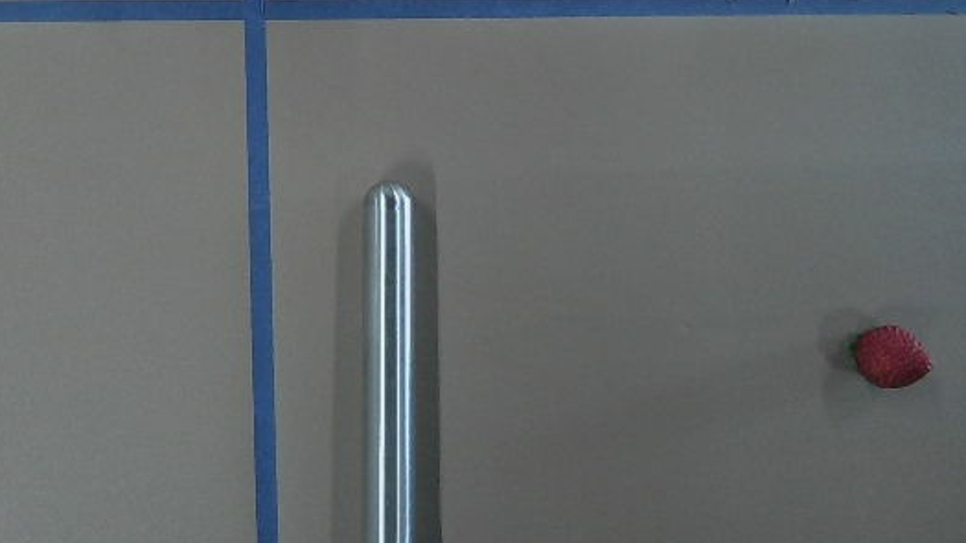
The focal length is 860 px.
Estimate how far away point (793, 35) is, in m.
0.431
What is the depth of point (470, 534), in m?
0.407
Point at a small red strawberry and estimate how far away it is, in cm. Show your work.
Location: (891, 358)
Endpoints: (868, 379), (911, 336)
Apparent size = sqrt((911 - 868)**2 + (379 - 336)**2) = 61 px
Real size ~ 2.9 cm
Depth = focal length * real size / apparent size = 860 * 2.9 / 61 = 40.9 cm
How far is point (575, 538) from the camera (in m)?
0.412
